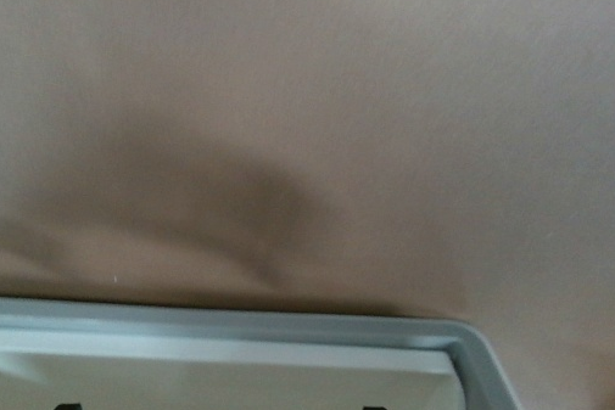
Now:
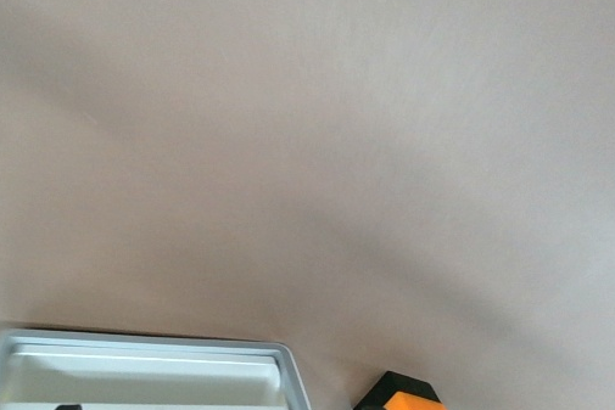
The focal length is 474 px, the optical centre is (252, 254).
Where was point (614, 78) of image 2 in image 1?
out of view
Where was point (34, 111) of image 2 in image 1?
out of view
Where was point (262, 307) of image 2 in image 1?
[427, 242]
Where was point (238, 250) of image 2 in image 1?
[366, 88]
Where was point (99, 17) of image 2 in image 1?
out of view
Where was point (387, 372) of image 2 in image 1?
out of view
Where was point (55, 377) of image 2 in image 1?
[5, 388]
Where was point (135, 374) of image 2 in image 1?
[158, 383]
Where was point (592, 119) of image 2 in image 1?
out of view
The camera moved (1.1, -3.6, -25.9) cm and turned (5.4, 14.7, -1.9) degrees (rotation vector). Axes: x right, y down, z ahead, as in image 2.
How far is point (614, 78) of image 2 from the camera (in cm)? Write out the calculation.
In image 1: out of view, so can't triangulate
Estimated depth ≈ 38.9 cm
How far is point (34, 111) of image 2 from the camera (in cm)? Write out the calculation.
In image 1: out of view, so can't triangulate
Estimated depth ≈ 34.0 cm
